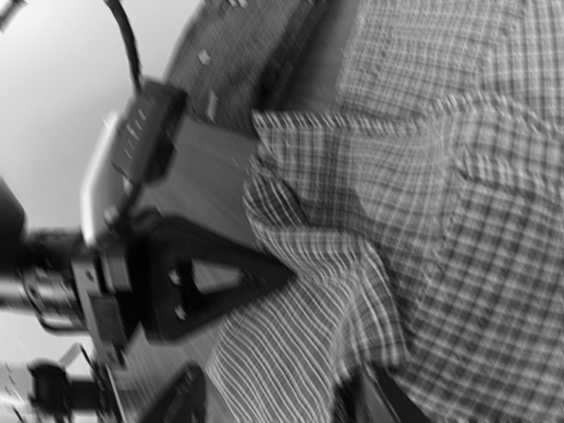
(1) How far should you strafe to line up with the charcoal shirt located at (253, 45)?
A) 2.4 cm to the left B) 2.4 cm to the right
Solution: A) 2.4 cm to the left
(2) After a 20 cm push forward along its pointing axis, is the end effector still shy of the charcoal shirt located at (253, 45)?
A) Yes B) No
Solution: A) Yes
